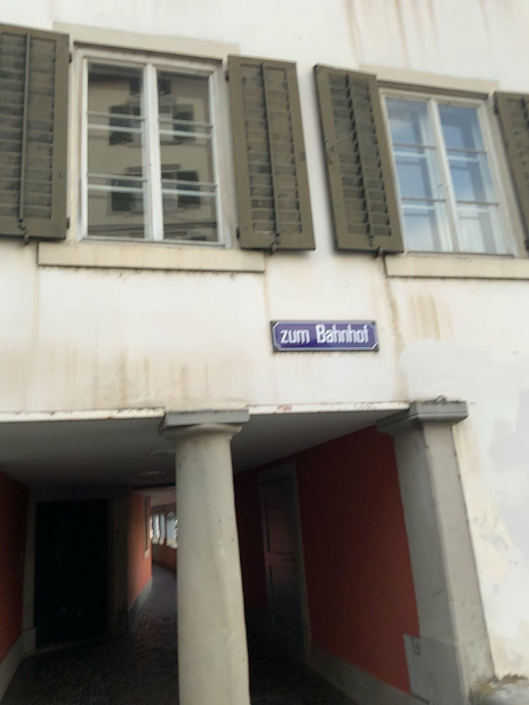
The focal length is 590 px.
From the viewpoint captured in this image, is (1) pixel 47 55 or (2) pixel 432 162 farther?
(2) pixel 432 162

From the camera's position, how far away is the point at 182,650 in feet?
10.5

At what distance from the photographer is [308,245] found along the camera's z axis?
404 centimetres

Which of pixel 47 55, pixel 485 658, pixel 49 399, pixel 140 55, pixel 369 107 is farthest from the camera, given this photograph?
pixel 369 107

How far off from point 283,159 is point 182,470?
225cm

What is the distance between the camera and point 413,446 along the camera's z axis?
4.05 m

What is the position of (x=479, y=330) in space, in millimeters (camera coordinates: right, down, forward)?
(1544, -145, 4250)

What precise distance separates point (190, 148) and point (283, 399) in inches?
73.9

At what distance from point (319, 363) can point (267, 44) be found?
2.51 meters

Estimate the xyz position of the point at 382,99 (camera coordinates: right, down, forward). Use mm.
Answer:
(924, -1979, 4633)

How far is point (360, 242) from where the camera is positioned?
4.15 m

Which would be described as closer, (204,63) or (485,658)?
(485,658)

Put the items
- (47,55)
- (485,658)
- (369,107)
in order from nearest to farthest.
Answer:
1. (485,658)
2. (47,55)
3. (369,107)

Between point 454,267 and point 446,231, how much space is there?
373 millimetres

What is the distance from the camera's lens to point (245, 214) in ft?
12.9

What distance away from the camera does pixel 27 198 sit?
11.8ft

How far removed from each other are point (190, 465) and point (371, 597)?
2.21m

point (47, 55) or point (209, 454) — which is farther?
point (47, 55)

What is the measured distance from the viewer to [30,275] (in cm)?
350

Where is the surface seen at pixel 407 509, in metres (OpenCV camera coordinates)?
(0.99, 1.10, 4.08)

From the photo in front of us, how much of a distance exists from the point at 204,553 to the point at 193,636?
431 mm

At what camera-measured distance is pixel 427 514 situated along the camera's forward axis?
3914 mm

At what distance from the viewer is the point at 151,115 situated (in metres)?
4.10
